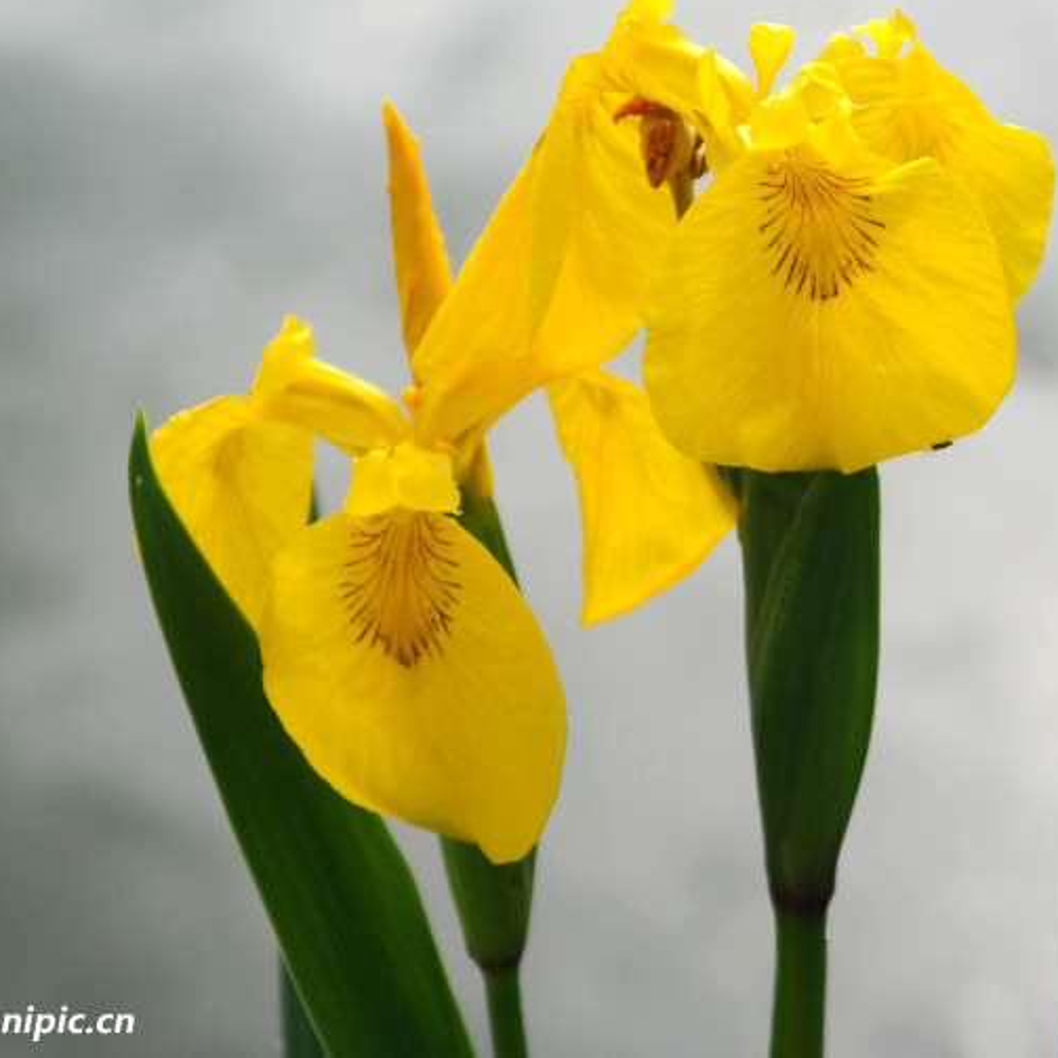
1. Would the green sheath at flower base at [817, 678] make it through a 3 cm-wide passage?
Yes.
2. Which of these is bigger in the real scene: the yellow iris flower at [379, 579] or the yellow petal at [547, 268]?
yellow iris flower
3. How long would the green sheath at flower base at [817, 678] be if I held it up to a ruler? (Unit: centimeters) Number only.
5.3
